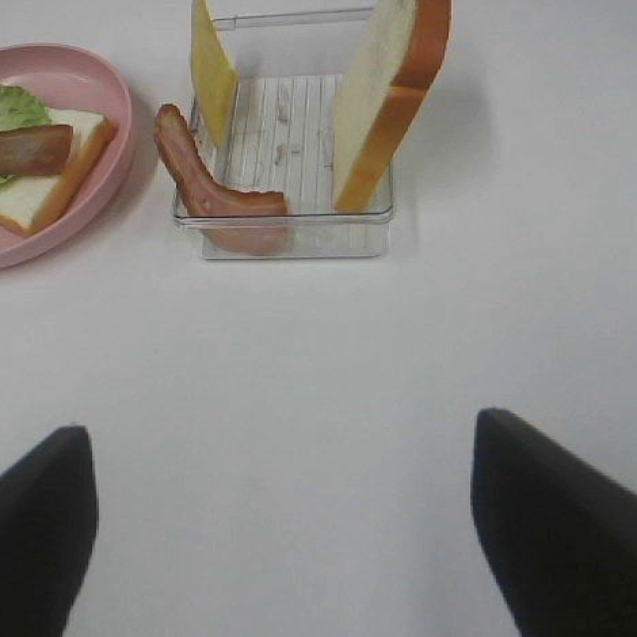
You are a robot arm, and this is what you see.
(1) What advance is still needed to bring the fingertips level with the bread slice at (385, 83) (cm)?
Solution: 28.3 cm
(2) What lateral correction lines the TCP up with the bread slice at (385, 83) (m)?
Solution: 0.068 m to the right
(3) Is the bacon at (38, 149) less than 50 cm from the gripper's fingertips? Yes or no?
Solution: yes
